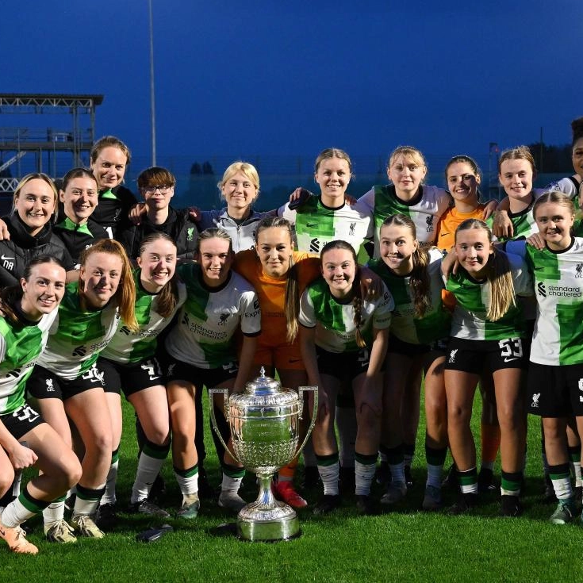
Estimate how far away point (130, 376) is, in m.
4.660
